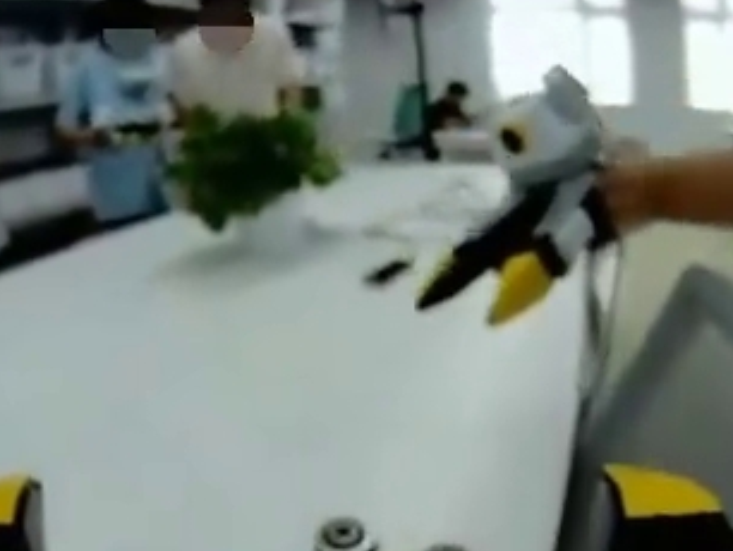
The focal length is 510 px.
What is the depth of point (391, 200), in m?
1.437
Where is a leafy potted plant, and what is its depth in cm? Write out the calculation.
Position in the image: (238, 171)
Edges: (168, 172), (333, 179)
Span in the image = √((333 - 168)² + (179 - 172)²) = 165 px
Actual span ≈ 31.9 cm
Distance = focal length × actual span / span in the image = 510 × 31.9 / 165 = 98.6 cm
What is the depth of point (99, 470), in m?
0.413
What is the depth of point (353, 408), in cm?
49.2
